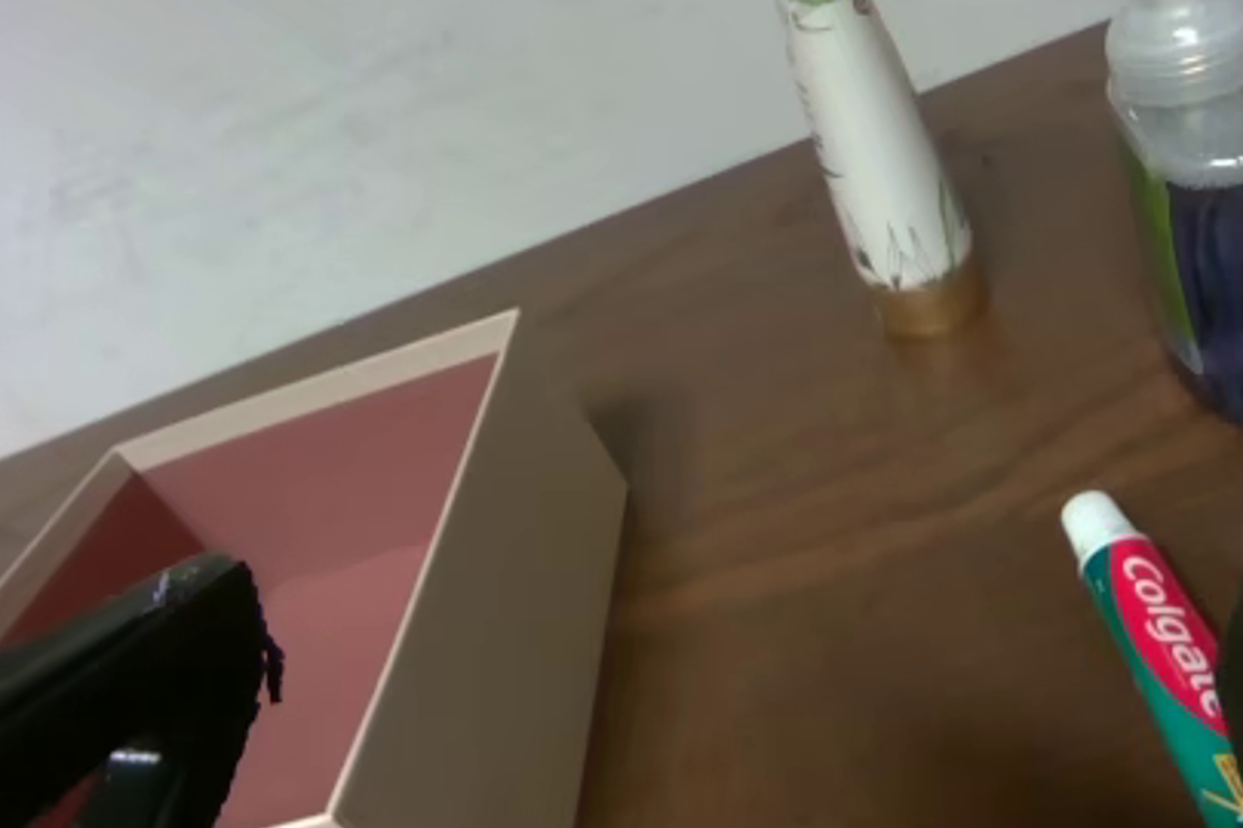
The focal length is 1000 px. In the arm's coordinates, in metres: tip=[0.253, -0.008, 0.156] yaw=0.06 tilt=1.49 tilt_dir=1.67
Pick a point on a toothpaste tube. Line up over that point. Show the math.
Toothpaste tube: pixel (1167, 651)
Spot straight below the gripper: below the image
Error right in the image ≈ 0.046 m
Error up in the image ≈ 0.097 m
Image right, in the arm's axes = (cos(yaw), sin(yaw)) = (cos(0.06), sin(0.06)) = (0.998, 0.060)
Image up, in the arm's axes = (-sin(yaw), cos(yaw)) = (-0.060, 0.998)
Move = error right × image right + error up × image up = 0.046 × (0.998, 0.060) + 0.097 × (-0.060, 0.998) = (0.040, 0.100) m
New position = tip + move = (0.253, -0.008) + (0.040, 0.100) = (0.293, 0.092) m
Length of the move = √(0.040² + 0.100²) = 0.108 m
Lined up already (within 0.02 m)? 0.108 ≥ 0.02, so no
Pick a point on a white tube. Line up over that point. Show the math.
White tube: pixel (851, 102)
Spot straight below the gripper: below the image
Error right in the image ≈ 0.020 m
Error up in the image ≈ 0.276 m
Image right, in the arm's axes = (cos(yaw), sin(yaw)) = (cos(0.06), sin(0.06)) = (0.998, 0.060)
Image up, in the arm's axes = (-sin(yaw), cos(yaw)) = (-0.060, 0.998)
Move = error right × image right + error up × image up = 0.020 × (0.998, 0.060) + 0.276 × (-0.060, 0.998) = (0.003, 0.277) m
New position = tip + move = (0.253, -0.008) + (0.003, 0.277) = (0.256, 0.269) m
Length of the move = √(0.003² + 0.277²) = 0.277 m
Lined up already (within 0.02 m)? 0.277 ≥ 0.02, so no
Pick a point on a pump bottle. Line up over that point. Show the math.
Pump bottle: pixel (1229, 197)
Spot straight below the gripper: below the image
Error right in the image ≈ 0.104 m
Error up in the image ≈ 0.172 m
Image right, in the arm's axes = (cos(yaw), sin(yaw)) = (cos(0.06), sin(0.06)) = (0.998, 0.060)
Image up, in the arm's axes = (-sin(yaw), cos(yaw)) = (-0.060, 0.998)
Move = error right × image right + error up × image up = 0.104 × (0.998, 0.060) + 0.172 × (-0.060, 0.998) = (0.093, 0.178) m
New position = tip + move = (0.253, -0.008) + (0.093, 0.178) = (0.346, 0.170) m
Length of the move = √(0.093² + 0.178²) = 0.201 m
Lined up already (within 0.02 m)? 0.201 ≥ 0.02, so no
